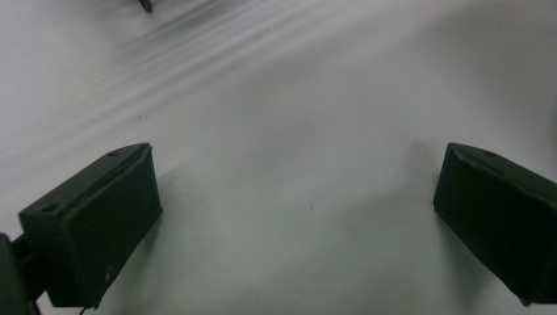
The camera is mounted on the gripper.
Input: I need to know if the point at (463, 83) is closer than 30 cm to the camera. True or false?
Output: true
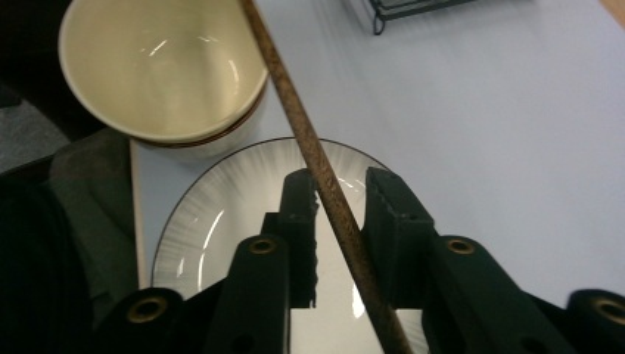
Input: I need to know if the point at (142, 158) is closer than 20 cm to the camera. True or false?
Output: false
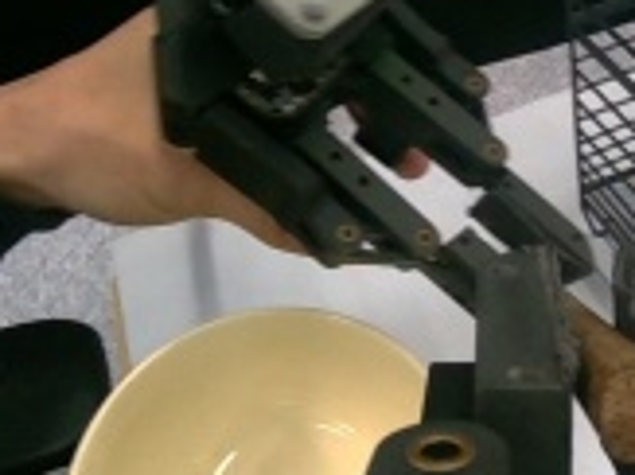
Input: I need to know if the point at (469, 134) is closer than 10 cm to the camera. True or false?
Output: false
